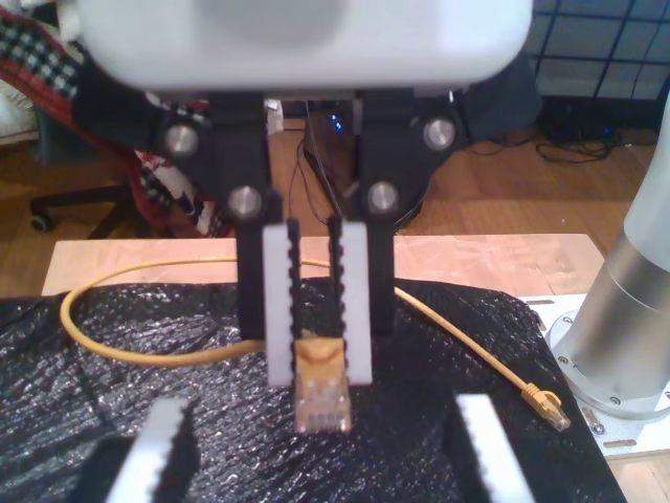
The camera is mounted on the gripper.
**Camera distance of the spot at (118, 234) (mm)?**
1833 millimeters.

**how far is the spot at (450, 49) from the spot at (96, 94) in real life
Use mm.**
81 millimeters.

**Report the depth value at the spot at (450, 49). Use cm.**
12.6 centimeters.

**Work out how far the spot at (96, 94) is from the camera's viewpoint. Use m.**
0.149 meters.

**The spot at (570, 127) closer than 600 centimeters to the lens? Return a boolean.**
True

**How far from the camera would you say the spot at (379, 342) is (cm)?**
53.4 centimeters.

